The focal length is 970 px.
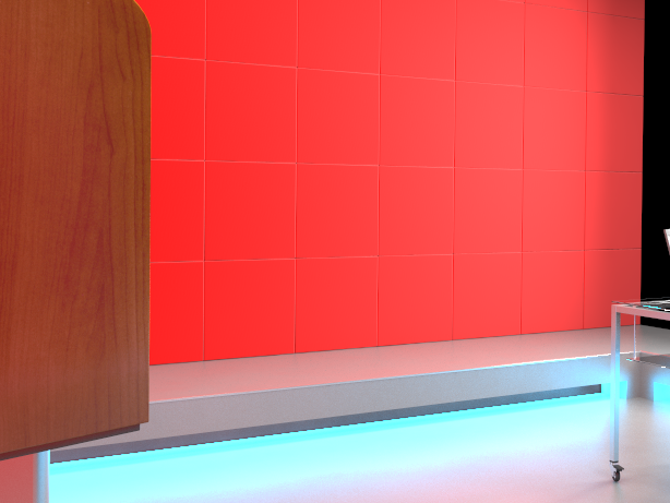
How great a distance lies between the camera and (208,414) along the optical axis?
408 centimetres

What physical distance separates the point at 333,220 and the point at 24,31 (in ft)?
14.6

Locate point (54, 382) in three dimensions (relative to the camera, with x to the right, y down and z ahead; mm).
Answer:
(-223, 104, 790)

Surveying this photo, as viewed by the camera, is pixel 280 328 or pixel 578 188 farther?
pixel 578 188

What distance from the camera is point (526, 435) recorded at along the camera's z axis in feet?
14.4

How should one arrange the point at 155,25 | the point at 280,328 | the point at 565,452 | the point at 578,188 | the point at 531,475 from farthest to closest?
1. the point at 578,188
2. the point at 280,328
3. the point at 155,25
4. the point at 565,452
5. the point at 531,475

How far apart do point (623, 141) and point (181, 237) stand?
300 cm

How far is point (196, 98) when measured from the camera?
15.8 ft

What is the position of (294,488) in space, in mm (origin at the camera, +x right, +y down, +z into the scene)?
(-149, 875, 3641)

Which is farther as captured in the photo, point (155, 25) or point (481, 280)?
point (481, 280)

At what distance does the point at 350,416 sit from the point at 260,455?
66 centimetres

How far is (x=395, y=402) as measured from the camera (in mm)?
4497

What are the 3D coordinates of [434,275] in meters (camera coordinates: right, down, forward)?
(0.57, 0.14, 5.51)

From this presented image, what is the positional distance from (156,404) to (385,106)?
2178 mm

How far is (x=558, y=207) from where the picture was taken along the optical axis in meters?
5.91

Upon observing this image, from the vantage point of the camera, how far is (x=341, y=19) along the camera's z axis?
5144 mm

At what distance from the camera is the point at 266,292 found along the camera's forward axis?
16.5ft

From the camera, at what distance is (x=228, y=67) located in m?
4.87

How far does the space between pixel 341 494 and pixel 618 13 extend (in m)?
3.90

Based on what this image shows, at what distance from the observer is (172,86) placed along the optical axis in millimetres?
4747

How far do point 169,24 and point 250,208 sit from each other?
994mm

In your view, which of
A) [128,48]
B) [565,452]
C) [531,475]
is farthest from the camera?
[565,452]

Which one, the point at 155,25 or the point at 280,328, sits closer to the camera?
the point at 155,25
